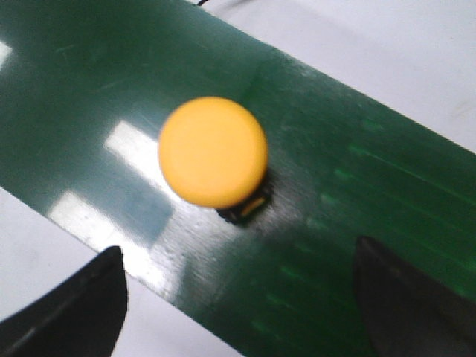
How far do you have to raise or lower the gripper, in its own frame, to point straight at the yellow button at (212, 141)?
Up 35 millimeters.

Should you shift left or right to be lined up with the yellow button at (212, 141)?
Left.

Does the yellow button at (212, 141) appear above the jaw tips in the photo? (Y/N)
Y.

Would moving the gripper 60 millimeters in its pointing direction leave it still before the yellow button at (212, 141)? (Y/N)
N.

